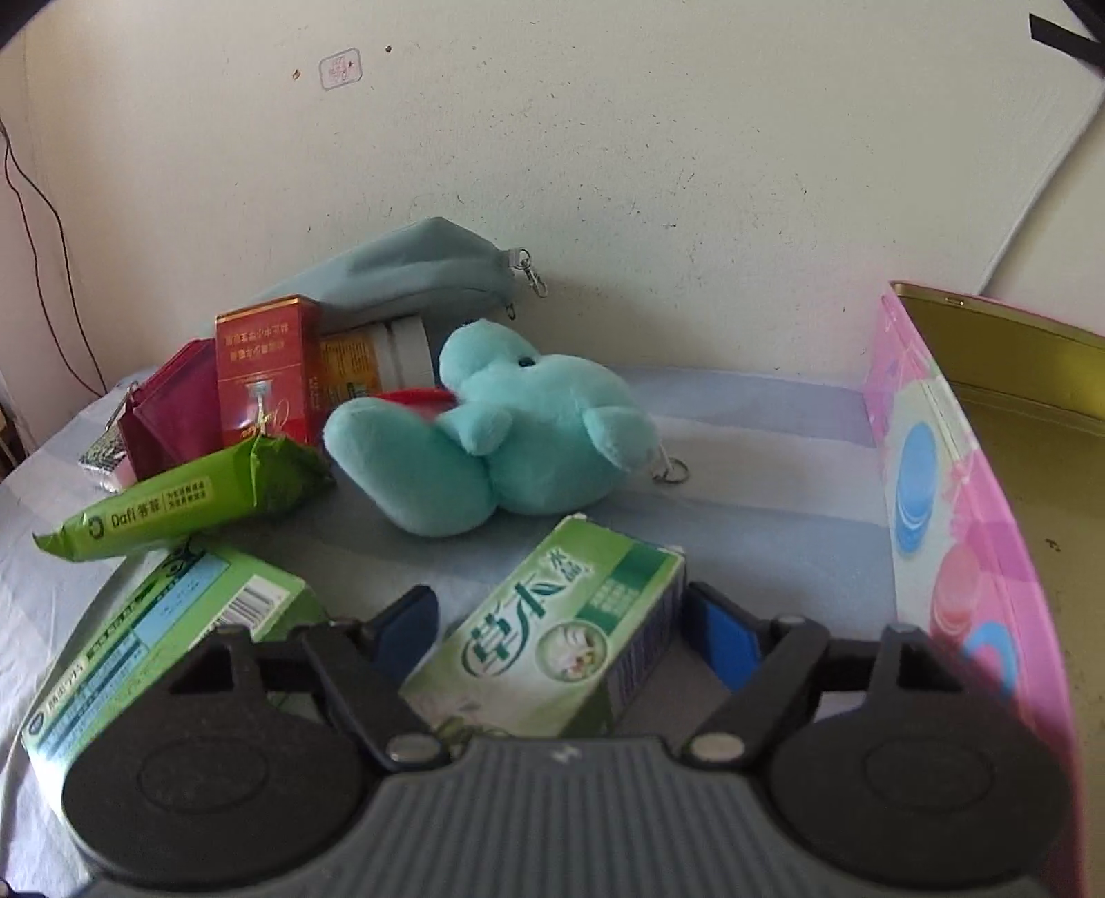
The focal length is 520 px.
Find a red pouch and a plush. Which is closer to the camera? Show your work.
Red pouch: at (170, 425), depth: about 20.2 cm
Plush: at (539, 434), depth: about 15.5 cm
Comparison: 15.5 < 20.2
Answer: plush
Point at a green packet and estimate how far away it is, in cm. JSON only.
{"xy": [259, 475], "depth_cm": 15.2}
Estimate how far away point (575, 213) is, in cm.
26.2
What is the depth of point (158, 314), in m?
0.39
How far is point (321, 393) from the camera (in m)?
0.24
